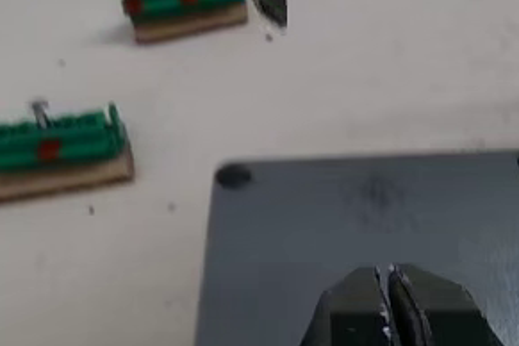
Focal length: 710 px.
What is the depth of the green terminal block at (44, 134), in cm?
21.6
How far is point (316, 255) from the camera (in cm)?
13.1
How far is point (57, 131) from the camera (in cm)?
21.7
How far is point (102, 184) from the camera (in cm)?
22.3
